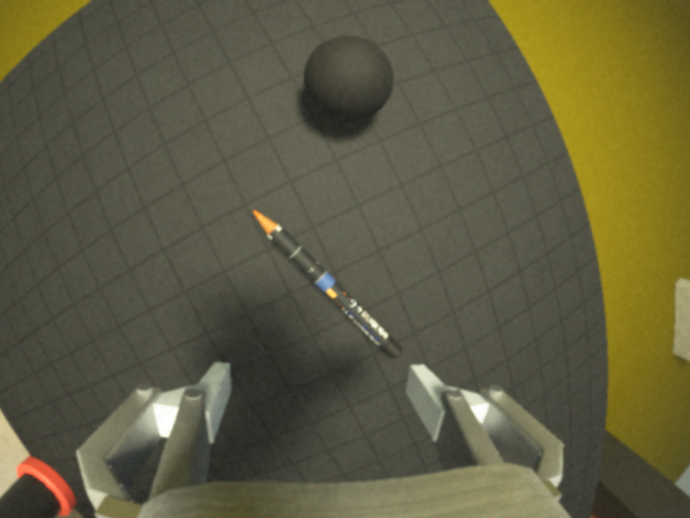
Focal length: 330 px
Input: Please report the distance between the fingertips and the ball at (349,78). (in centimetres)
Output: about 15.1 cm
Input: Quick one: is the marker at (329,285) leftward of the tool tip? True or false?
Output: false
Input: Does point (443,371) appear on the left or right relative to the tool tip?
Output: right
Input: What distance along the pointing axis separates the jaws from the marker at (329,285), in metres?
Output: about 0.109 m
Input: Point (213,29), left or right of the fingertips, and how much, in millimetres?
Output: 74 mm to the left
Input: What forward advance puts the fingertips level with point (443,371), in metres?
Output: about 0.116 m
